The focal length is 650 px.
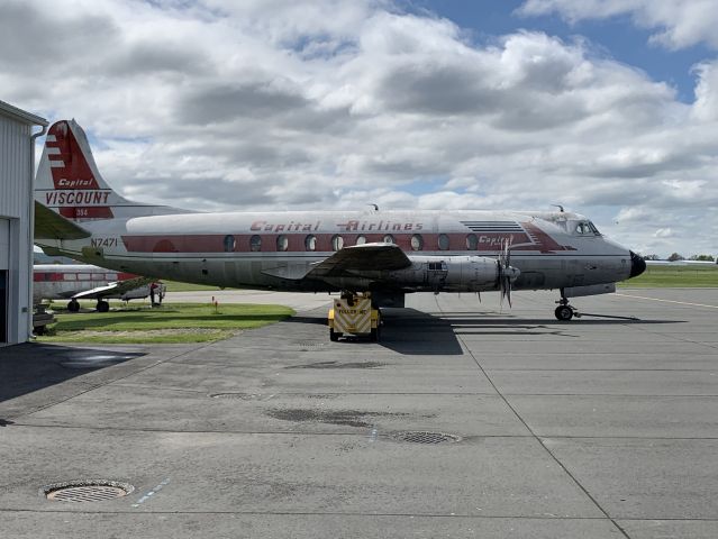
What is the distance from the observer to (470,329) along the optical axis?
25.3 meters

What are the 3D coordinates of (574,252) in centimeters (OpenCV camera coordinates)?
(916, -74, 2775)

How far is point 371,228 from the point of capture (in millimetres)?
27672

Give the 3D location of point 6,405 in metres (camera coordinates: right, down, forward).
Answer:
(-5.90, 2.28, 10.93)

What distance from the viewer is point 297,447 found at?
8484mm

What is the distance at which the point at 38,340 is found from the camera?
20.9 meters

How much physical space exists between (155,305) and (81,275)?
5.83 meters

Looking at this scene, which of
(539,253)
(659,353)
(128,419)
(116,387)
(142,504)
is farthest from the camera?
(539,253)

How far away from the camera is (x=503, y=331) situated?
79.9ft

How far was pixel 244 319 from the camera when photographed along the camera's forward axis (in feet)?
95.7

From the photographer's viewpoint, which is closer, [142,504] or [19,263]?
[142,504]

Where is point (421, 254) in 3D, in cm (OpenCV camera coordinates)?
(262, -63, 2719)

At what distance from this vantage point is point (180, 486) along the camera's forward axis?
22.6ft

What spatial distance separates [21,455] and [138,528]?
3158mm

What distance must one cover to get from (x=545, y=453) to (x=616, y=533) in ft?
8.50

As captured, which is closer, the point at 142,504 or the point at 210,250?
the point at 142,504

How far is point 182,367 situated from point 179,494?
9.12 metres

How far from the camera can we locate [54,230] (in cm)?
2856

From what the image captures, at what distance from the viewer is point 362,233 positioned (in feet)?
90.6

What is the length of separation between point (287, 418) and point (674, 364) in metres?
10.5

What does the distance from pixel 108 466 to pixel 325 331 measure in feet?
55.5

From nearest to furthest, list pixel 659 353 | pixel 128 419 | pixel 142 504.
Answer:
pixel 142 504
pixel 128 419
pixel 659 353

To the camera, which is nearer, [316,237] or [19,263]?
[19,263]
